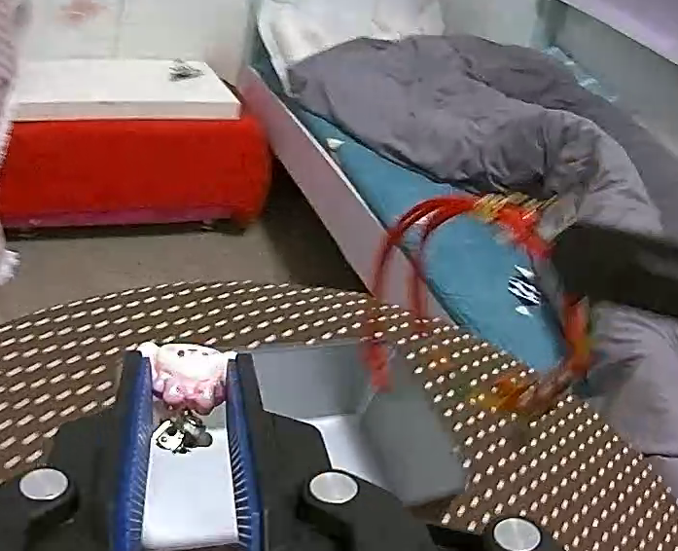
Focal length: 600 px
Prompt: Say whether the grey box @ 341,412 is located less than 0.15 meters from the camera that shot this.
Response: No

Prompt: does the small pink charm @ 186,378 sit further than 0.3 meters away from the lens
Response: No

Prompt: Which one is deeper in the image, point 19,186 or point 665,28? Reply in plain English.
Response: Point 665,28 is further away.

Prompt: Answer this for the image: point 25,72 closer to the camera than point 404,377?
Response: No

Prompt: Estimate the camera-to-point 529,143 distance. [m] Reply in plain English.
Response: It's roughly 1.154 meters from the lens.

